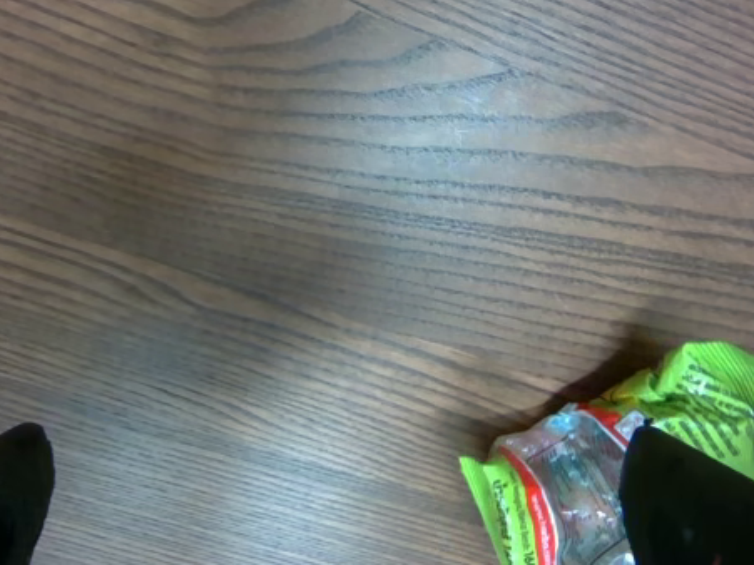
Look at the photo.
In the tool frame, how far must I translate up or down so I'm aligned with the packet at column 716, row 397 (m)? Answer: Down: 0.069 meters.
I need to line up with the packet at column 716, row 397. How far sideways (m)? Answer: Right: 0.154 meters.
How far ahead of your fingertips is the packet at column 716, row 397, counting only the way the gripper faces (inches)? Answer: ~3.9 inches.
